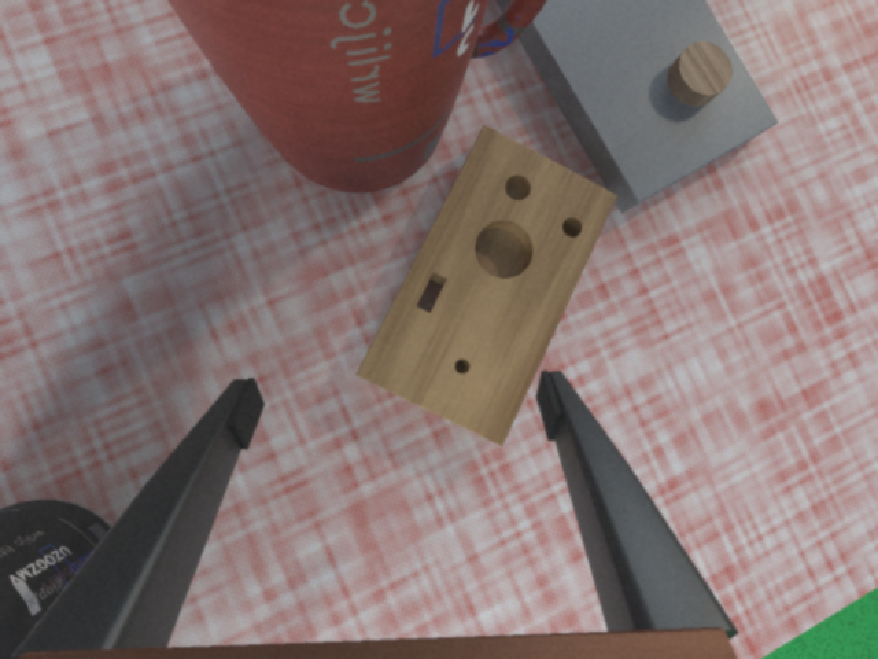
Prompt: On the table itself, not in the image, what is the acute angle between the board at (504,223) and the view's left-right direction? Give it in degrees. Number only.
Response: 64

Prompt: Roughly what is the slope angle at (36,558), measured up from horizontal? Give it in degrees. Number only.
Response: 90

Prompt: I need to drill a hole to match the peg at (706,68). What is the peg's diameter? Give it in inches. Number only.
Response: 1

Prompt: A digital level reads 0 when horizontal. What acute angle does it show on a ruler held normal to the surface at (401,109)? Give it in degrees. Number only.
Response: 2

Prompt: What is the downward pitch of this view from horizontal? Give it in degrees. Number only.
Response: 83

